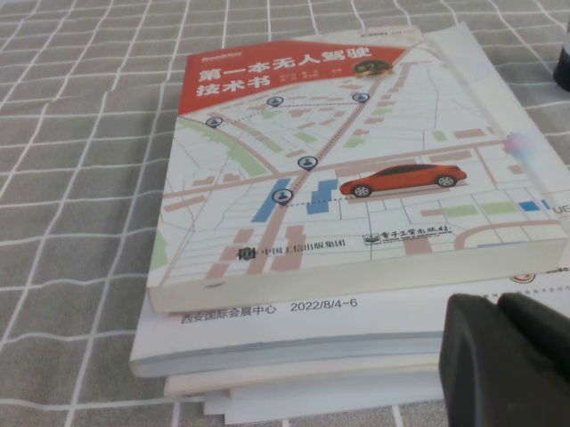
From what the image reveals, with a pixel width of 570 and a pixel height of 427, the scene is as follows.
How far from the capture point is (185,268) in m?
0.232

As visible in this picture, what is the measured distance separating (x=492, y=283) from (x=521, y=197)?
0.042 m

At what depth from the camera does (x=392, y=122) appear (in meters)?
0.300

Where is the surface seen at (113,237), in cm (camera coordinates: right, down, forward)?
(-10.3, 1.0, 33.6)

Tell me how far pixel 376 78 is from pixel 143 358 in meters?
0.221

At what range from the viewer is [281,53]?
1.262 ft

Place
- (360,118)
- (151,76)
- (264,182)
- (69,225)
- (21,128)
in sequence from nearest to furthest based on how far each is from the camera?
(264,182), (360,118), (69,225), (21,128), (151,76)

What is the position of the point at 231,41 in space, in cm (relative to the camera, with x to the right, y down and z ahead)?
(-5.0, -18.6, 56.1)

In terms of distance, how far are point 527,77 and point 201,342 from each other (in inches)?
14.63

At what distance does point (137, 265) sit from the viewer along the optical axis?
0.315 m

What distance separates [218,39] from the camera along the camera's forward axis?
1.863ft

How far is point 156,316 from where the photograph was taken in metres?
0.236

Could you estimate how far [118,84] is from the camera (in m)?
0.501

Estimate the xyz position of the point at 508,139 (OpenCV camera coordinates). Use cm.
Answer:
(12.1, -4.3, 28.6)

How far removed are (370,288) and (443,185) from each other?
0.064 meters

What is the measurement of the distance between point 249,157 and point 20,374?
156mm

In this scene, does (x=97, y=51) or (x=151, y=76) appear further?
(x=97, y=51)

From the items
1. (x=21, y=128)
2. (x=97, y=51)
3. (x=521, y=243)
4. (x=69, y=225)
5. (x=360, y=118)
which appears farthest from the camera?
(x=97, y=51)

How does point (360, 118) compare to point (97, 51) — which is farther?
point (97, 51)

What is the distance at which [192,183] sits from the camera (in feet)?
0.917

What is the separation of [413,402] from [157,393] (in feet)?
0.378

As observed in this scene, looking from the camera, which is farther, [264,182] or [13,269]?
[13,269]

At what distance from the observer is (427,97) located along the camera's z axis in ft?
1.037
